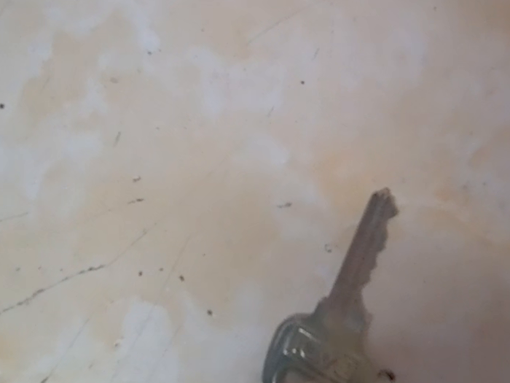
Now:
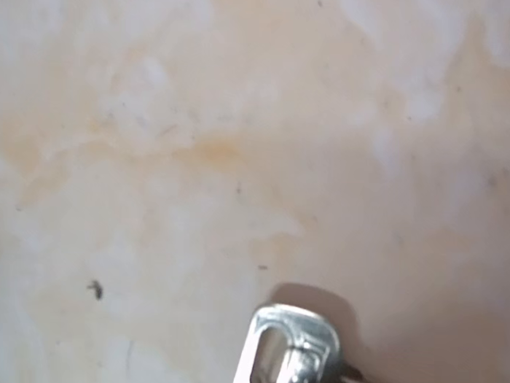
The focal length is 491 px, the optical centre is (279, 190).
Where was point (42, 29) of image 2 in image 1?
[396, 71]
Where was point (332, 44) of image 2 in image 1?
out of view
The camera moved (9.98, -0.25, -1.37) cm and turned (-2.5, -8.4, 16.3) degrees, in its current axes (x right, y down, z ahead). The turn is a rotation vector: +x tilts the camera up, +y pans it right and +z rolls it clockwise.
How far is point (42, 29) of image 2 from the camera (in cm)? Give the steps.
In image 1: (396, 71)
Lens distortion: small, but non-square pixels can throw off triangulation
Estimated depth ~ 13.0 cm
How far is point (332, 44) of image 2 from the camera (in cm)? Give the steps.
In image 1: out of view, so can't triangulate
Estimated depth ~ 10.6 cm
